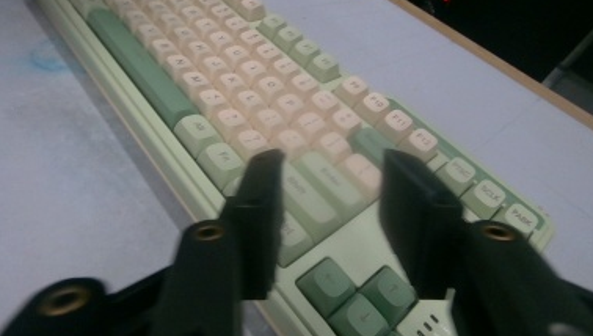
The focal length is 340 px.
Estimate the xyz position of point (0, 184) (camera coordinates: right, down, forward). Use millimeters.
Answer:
(-137, 8, 161)

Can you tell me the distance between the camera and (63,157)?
0.179 m

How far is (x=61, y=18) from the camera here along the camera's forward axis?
229 mm

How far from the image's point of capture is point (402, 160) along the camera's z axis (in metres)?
0.092

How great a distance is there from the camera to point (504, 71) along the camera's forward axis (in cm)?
43.1

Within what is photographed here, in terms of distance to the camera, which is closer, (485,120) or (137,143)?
(137,143)

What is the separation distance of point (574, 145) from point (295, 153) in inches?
11.78

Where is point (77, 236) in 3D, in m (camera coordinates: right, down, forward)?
(-0.097, 0.030, 0.153)

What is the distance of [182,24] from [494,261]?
0.240 m

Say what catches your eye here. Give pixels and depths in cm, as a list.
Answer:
- faint blue stain (47, 55): 22.8 cm
- keyboard (232, 80): 20.6 cm

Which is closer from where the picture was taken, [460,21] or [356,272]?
[356,272]

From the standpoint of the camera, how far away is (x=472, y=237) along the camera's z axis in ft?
0.223

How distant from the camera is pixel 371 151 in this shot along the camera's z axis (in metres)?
0.186

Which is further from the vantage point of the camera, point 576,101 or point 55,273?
point 576,101

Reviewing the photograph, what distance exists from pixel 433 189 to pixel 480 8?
191.6 centimetres

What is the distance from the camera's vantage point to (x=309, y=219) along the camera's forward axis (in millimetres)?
153

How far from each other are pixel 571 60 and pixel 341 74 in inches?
60.37

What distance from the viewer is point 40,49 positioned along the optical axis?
230 millimetres
